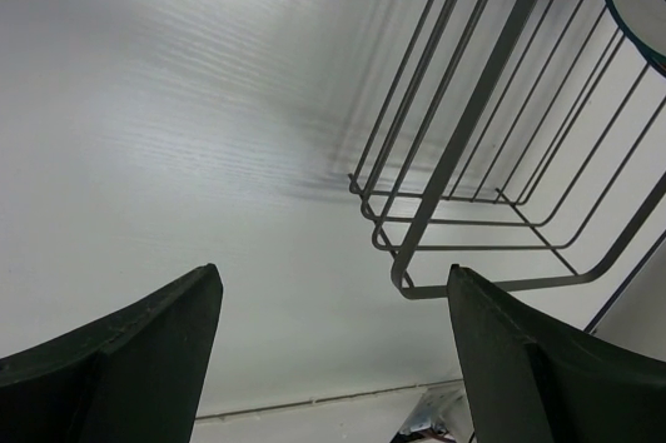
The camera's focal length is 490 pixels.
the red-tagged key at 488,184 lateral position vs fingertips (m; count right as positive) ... not in view
distance from fingertips to the rack at 475,114 (m) ... 0.125
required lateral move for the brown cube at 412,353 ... not in the image
